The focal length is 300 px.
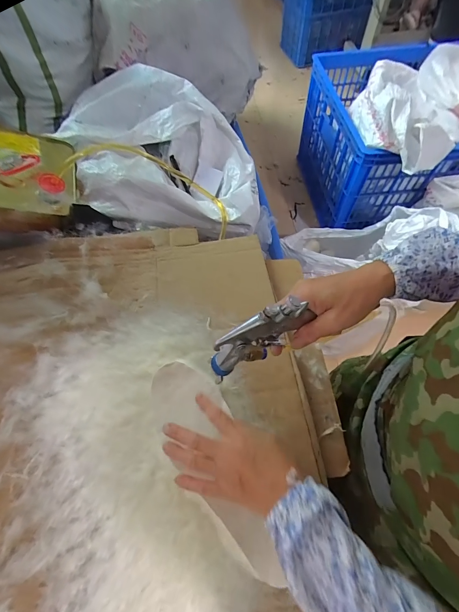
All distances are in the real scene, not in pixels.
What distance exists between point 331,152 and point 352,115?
16.2 centimetres

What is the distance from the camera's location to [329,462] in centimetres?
41.9

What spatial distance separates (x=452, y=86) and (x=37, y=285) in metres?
1.544

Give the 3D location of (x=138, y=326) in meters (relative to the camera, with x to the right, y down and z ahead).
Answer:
(-0.145, 0.032, 0.482)

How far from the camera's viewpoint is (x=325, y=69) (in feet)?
4.398

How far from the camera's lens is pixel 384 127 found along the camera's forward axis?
0.999 metres

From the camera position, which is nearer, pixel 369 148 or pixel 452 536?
pixel 452 536

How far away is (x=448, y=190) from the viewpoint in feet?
3.712

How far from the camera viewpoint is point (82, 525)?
1.188 ft

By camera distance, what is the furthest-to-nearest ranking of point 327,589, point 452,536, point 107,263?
1. point 107,263
2. point 327,589
3. point 452,536

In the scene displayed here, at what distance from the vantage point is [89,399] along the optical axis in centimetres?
42.6

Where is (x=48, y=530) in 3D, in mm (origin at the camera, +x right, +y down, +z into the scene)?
(-208, 259, 349)

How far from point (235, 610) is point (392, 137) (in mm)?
1228

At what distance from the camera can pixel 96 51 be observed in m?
0.835

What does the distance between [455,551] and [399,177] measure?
1264 mm

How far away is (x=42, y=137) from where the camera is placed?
2.202 feet

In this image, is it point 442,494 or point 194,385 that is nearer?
point 442,494

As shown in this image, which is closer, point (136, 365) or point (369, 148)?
point (136, 365)

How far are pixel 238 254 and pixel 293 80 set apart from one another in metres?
2.290

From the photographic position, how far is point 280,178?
1667 mm

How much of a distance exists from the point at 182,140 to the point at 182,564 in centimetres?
76.8

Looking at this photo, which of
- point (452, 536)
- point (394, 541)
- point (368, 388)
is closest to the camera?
point (452, 536)

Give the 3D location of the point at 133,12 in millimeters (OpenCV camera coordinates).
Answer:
(-241, -741, 766)
